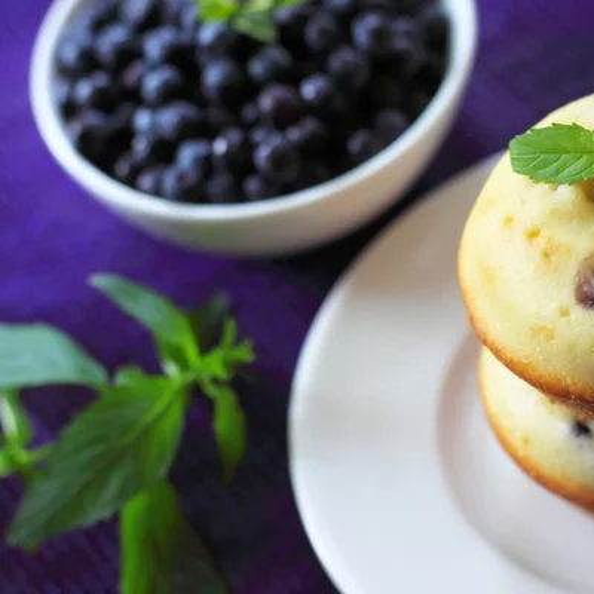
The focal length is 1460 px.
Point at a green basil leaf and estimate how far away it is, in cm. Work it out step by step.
Location: (101, 462)
Edge pixels: (9, 542), (180, 392)
Size in the image = √((180 - 9)² + (542 - 392)²) = 227 px
Actual size ≈ 5.0 cm
Distance from the camera = focal length · actual size / size in the image = 1460 · 5.0 / 227 = 32.2 cm
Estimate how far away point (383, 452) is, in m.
0.331
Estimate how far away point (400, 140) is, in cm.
36.3
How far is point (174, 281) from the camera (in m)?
0.395
